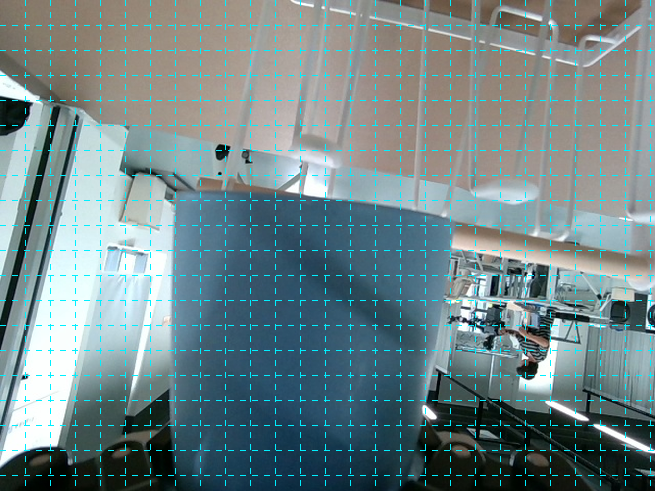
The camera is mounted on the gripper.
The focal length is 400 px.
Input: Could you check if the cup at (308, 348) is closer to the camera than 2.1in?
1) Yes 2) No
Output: 2
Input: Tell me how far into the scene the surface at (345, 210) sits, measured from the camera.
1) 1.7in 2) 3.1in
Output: 2
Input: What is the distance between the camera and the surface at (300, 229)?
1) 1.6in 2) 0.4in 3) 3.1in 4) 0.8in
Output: 3
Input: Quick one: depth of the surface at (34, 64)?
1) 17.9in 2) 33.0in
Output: 1
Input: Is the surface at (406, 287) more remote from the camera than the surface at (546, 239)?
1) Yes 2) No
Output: 2
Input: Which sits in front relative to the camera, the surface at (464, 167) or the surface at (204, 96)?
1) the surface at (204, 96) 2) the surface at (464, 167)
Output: 1
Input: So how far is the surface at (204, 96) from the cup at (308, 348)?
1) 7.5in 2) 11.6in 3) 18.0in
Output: 3
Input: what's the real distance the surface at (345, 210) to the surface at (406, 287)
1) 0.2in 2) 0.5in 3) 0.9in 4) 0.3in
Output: 3
